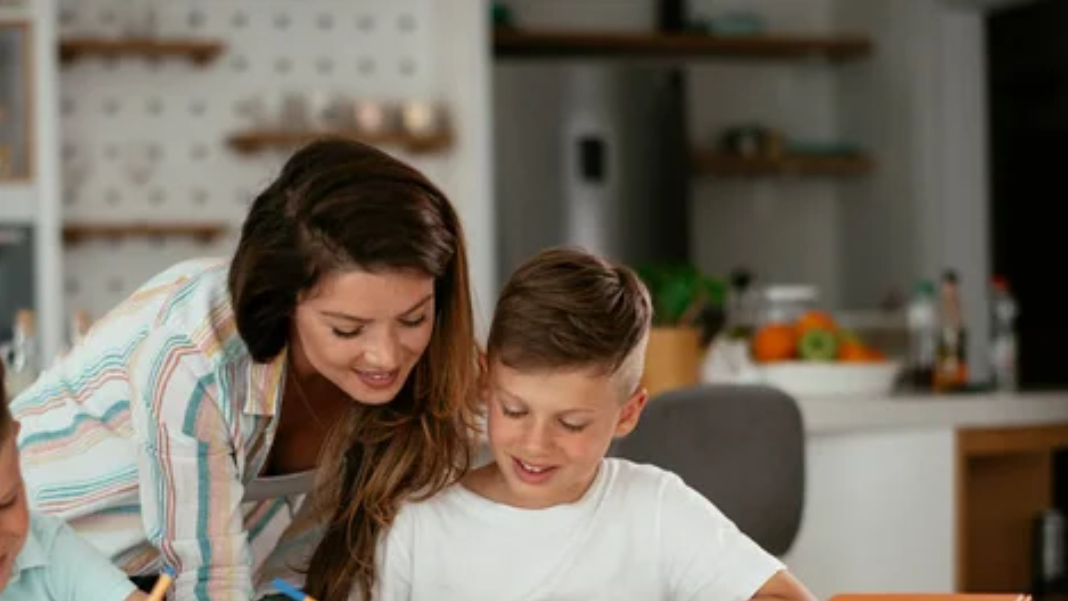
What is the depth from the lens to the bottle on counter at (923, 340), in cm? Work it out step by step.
Opposite edges: (921, 280), (926, 387)
Actual size across the line of sight ≈ 26.2 cm
Size in pixels = √((926 − 921)² + (387 − 280)²) = 107 px
Focal length ≈ 1830 px
Depth = focal length × actual size ÷ size in pixels = 1830 × 26.2 ÷ 107 = 448.1 cm
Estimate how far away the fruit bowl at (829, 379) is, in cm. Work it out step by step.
Opposite edges: (758, 373), (900, 372)
Actual size across the line of sight ≈ 31.6 cm
Size in pixels = √((900 − 758)² + (373 − 372)²) = 142 px
Depth = focal length × actual size ÷ size in pixels = 1830 × 31.6 ÷ 142 = 407.2 cm
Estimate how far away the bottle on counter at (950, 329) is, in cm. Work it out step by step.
Opposite edges: (950, 268), (950, 390)
Actual size across the line of sight ≈ 29.3 cm
Size in pixels = 390 − 268 = 122 px
Depth = focal length × actual size ÷ size in pixels = 1830 × 29.3 ÷ 122 = 439.5 cm
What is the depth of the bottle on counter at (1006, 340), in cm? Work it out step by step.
Opposite edges: (1004, 277), (1003, 390)
Actual size across the line of sight ≈ 28.4 cm
Size in pixels = √((1004 − 1003)² + (390 − 277)²) = 113 px
Depth = focal length × actual size ÷ size in pixels = 1830 × 28.4 ÷ 113 = 459.9 cm
